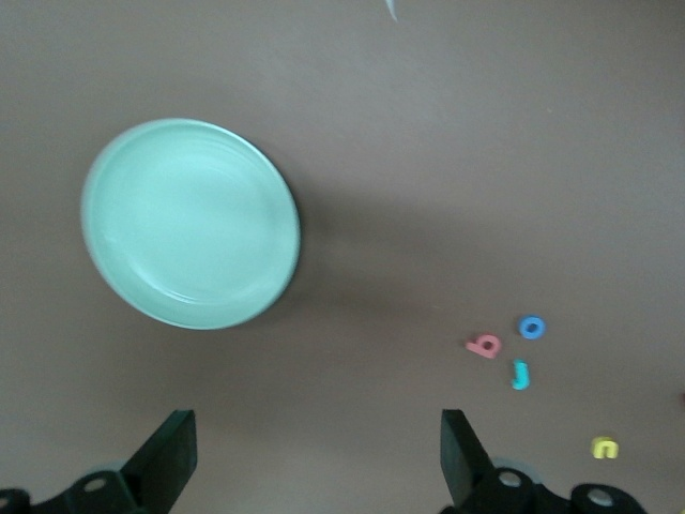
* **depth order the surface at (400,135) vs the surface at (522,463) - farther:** surface at (522,463)
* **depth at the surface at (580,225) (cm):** 40
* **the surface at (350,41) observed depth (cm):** 36
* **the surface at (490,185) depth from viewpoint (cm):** 39
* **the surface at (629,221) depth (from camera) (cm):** 40
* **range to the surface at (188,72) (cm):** 37
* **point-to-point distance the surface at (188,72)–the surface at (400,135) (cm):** 20
